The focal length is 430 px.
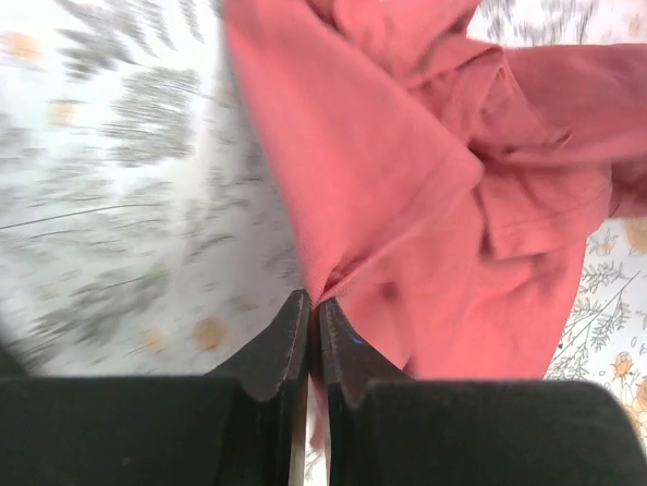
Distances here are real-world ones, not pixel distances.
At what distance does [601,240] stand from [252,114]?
0.293m

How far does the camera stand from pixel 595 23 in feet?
1.120

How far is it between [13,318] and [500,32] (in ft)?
1.270

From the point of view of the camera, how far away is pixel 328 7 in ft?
0.911

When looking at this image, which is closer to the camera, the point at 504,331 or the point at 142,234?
the point at 142,234

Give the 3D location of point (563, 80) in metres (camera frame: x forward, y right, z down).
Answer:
(0.283, 0.159, -0.108)

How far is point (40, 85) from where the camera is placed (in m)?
0.255

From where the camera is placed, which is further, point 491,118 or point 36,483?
point 491,118

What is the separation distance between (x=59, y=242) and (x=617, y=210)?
15.71 inches

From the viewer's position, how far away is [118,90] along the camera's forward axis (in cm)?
26.4

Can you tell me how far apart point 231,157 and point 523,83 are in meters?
0.205

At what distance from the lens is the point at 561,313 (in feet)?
0.989

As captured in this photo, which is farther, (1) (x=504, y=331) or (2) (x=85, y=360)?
(1) (x=504, y=331)

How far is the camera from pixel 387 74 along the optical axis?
0.264 m

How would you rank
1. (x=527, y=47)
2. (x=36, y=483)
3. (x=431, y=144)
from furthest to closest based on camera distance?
(x=527, y=47) > (x=431, y=144) > (x=36, y=483)

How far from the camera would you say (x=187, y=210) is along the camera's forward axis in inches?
10.82

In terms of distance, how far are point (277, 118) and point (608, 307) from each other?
306 mm

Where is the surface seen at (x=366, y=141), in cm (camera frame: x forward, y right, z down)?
(25.9, 2.6, -6.1)

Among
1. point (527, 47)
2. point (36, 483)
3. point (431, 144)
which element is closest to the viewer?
point (36, 483)

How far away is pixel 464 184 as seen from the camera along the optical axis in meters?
0.257

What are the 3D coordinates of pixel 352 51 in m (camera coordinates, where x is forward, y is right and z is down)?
(0.262, 0.018, -0.116)

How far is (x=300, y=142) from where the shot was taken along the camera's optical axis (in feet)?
0.815

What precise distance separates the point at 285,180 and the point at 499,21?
21.9 centimetres
